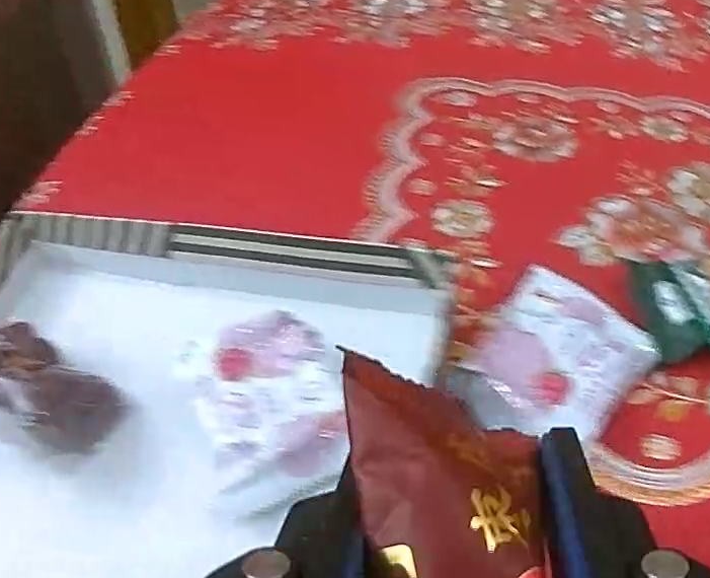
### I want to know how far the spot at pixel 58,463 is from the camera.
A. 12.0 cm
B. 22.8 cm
B

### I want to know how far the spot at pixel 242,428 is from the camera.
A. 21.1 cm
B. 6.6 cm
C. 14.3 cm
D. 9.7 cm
A

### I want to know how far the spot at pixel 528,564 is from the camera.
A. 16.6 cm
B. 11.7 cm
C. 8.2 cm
C

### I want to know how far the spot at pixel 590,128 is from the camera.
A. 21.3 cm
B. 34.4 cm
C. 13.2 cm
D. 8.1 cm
B

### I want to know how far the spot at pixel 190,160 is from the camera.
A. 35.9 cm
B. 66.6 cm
A

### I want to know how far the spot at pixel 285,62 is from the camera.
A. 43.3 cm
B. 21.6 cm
A

